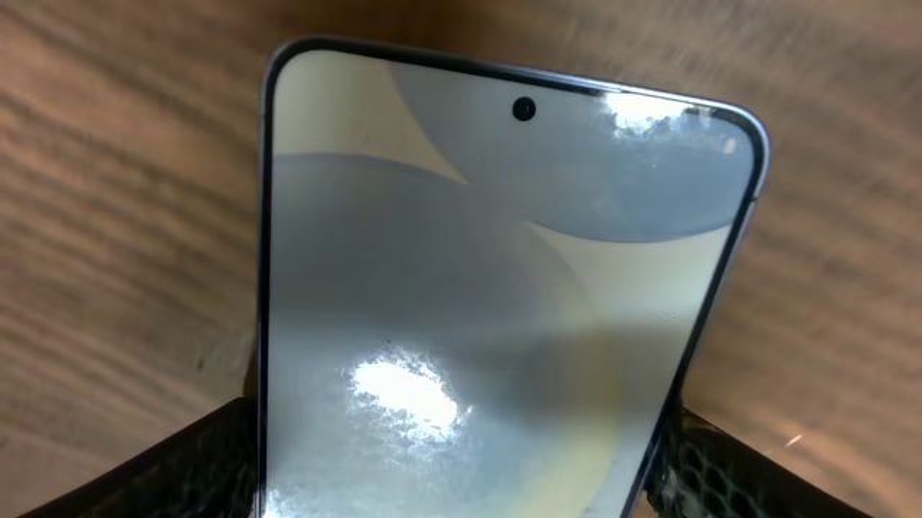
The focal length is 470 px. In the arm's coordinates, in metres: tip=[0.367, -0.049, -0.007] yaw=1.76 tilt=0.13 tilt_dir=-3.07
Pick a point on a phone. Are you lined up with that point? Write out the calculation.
Phone: at (507, 203)
Going straight down, the gripper lands at: (457, 424)
Offset right in the picture ≈ 0.007 m
Offset up in the picture ≈ 0.048 m
Picture right, in the arm's axes = (cos(yaw), sin(yaw)) = (cos(1.76), sin(1.76)) = (-0.188, 0.982)
Picture up, in the arm's axes = (-sin(yaw), cos(yaw)) = (-0.982, -0.188)
Move = offset right × picture right + offset up × picture up = 0.007 × (-0.188, 0.982) + 0.048 × (-0.982, -0.188) = (-0.048, -0.002) m
Goal = tip + move = (0.367, -0.049) + (-0.048, -0.002) = (0.319, -0.051) m
Length of the move = √((-0.048)² + (-0.002)²) = 0.048 m
Lined up (within 0.02 m)? 0.048 ≥ 0.02, so no
